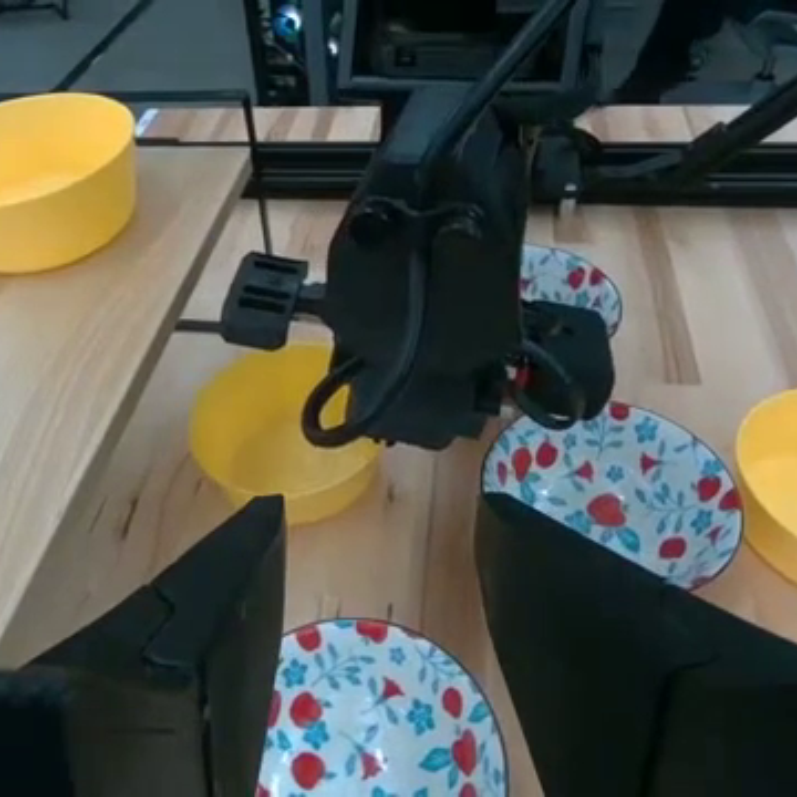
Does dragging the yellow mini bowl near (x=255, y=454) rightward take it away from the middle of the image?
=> No.
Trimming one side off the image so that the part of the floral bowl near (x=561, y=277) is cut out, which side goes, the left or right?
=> Right.
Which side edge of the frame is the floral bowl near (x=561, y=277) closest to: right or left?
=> Right.
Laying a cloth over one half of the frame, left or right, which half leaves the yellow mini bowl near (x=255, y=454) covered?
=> Left.
